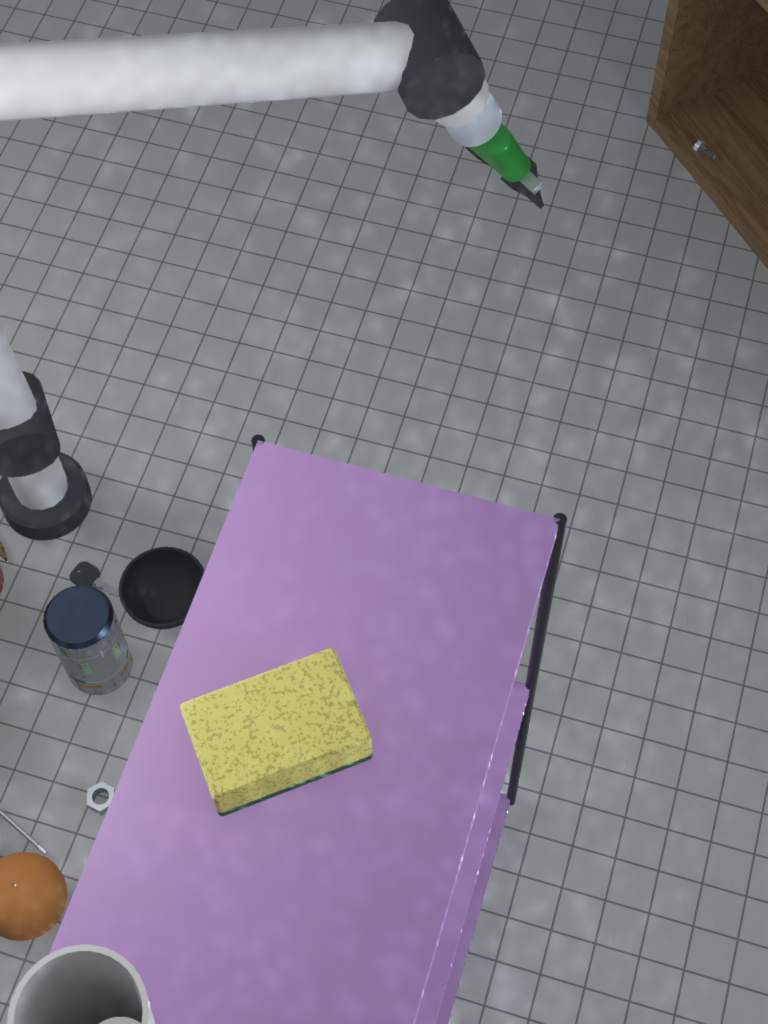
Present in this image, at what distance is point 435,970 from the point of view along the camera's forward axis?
3.673 ft

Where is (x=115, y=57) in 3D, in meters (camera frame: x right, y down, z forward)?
(-0.200, -0.338, 1.151)

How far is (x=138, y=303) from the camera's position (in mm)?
1770

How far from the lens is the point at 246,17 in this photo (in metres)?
1.984

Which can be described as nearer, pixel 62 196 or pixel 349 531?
pixel 349 531

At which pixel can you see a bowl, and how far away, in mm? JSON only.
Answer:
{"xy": [160, 586], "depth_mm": 1592}

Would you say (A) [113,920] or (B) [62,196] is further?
(B) [62,196]

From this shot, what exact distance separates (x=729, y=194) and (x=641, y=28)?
298 mm

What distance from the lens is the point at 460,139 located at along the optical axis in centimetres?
135.9

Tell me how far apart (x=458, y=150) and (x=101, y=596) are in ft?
2.469

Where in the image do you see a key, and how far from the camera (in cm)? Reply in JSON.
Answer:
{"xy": [90, 577], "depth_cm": 160.0}

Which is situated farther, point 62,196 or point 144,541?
point 62,196

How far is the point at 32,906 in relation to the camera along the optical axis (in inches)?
54.05

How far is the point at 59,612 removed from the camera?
4.755 ft

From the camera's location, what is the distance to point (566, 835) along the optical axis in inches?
57.62

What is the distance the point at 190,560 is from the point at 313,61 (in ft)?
1.850

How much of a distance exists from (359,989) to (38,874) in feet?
2.035

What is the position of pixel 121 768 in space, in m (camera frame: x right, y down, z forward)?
(-0.255, 0.249, 1.503)

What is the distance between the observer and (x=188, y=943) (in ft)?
2.814
